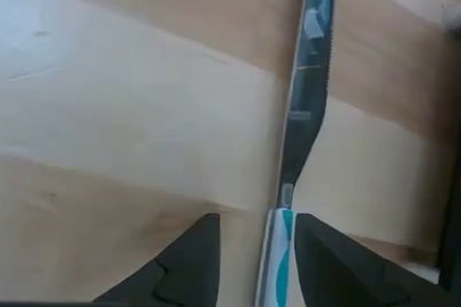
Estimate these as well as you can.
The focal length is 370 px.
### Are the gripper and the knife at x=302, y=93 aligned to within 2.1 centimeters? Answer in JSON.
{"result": false}

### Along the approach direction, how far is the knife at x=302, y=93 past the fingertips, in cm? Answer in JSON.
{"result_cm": 1.7}

